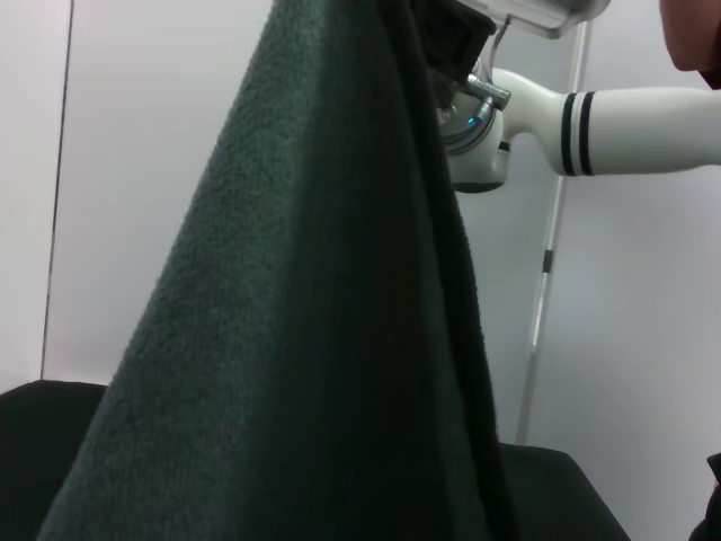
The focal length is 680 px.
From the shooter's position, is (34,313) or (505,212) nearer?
(34,313)

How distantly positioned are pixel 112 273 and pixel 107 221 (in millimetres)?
57

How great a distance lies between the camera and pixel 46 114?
69.0 centimetres

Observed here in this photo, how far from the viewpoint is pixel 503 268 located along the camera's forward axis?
3.649 ft

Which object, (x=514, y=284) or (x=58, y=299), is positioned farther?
(x=514, y=284)

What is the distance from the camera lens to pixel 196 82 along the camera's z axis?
0.730 metres

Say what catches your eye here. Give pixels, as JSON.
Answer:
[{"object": "towel", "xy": [305, 339]}]

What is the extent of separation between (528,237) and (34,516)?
83.7 centimetres

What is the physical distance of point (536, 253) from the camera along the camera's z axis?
1113 millimetres

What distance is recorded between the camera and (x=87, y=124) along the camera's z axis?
2.389 feet

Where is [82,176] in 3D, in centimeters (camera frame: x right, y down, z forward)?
(-28.7, -10.3, 73.5)

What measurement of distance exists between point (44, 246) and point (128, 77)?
198mm

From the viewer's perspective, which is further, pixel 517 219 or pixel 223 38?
pixel 517 219

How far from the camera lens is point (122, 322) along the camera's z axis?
29.92 inches

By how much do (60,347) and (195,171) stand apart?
244 mm

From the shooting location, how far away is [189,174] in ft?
2.433

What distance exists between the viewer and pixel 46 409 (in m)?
0.675

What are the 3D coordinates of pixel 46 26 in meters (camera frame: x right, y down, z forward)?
(-0.294, -0.237, 0.665)
